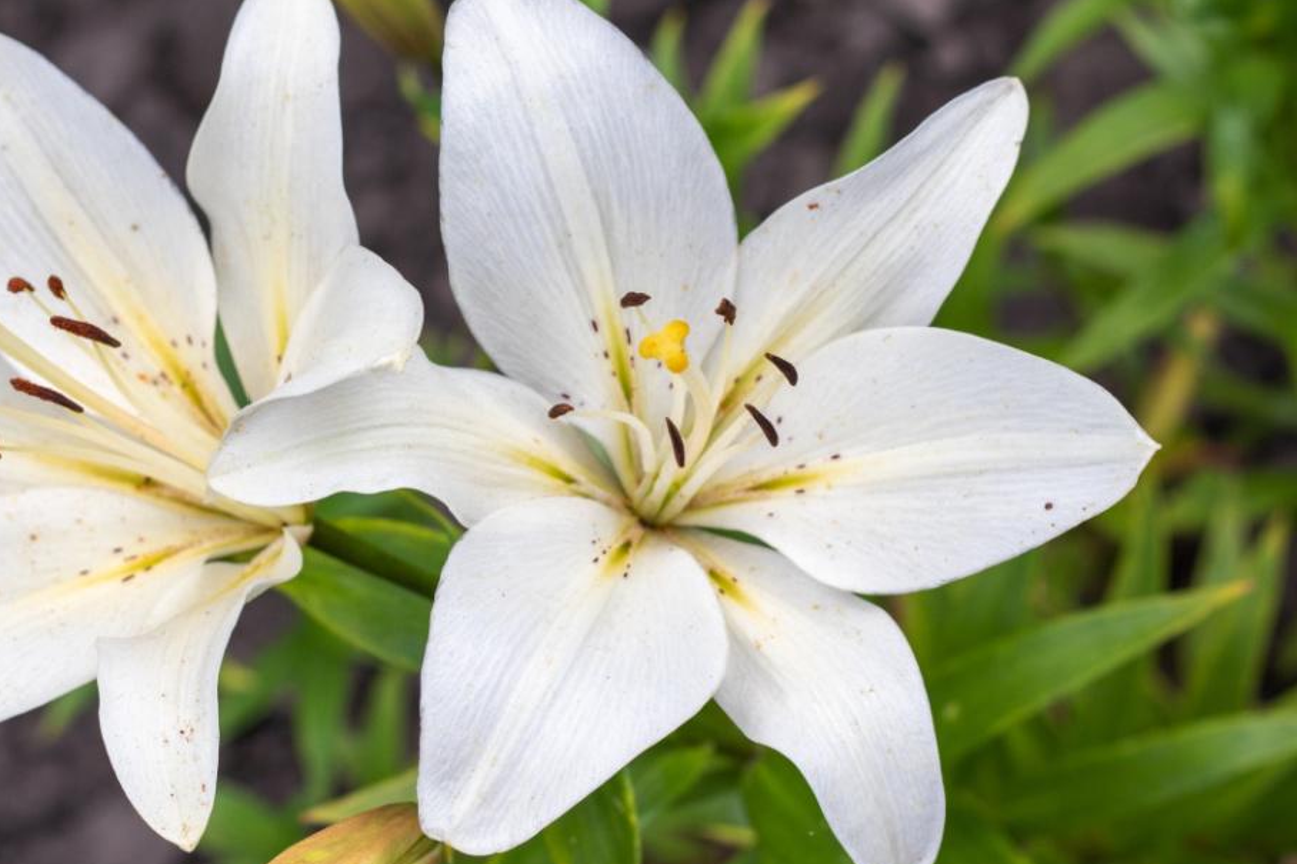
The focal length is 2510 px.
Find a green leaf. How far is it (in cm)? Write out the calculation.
Position in the image: (1056, 661)
Edge pixels: (936, 716), (1240, 583)
Size in pixels = √((1240 − 936)² + (716 − 583)²) = 332 px
True size ≈ 7.0 cm
Distance from the camera = focal length × true size / size in pixels = 2510 × 7.0 / 332 = 52.9 cm
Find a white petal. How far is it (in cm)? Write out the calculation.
Position in the image: (923, 459)
Edge pixels: (683, 514), (1146, 436)
Size in pixels = √((1146 − 683)² + (514 − 436)²) = 470 px
True size ≈ 7.9 cm
Distance from the camera = focal length × true size / size in pixels = 2510 × 7.9 / 470 = 42.2 cm
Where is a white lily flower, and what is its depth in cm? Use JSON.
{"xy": [690, 443], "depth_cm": 45.4}
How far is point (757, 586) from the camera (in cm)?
44.5
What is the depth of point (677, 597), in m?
0.433
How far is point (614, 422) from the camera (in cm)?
46.0
